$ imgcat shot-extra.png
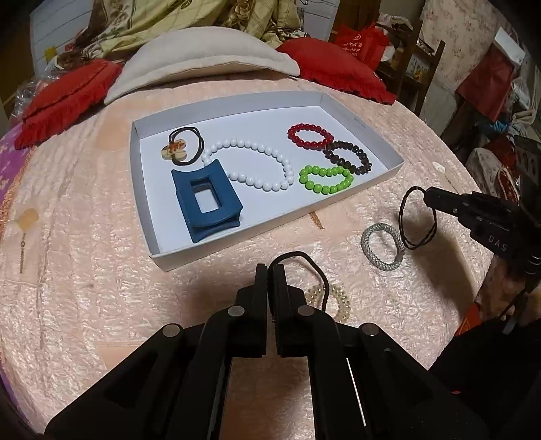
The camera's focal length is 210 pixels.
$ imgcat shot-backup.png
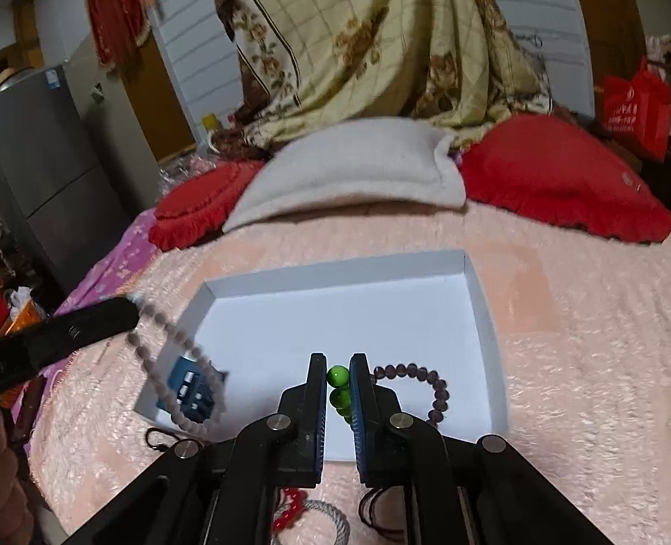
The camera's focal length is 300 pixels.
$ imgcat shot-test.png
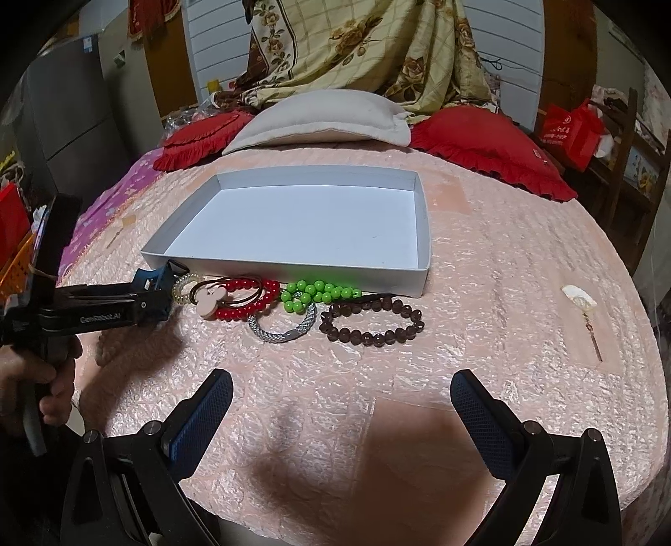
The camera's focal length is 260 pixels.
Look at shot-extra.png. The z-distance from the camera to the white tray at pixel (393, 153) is 26.8 centimetres.
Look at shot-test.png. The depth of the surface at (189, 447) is 6.4 centimetres.
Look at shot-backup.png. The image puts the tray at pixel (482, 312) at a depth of 23.9 centimetres.
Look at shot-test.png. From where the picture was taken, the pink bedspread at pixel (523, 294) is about 21.9 centimetres away.
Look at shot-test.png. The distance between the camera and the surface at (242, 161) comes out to 47.6 centimetres.
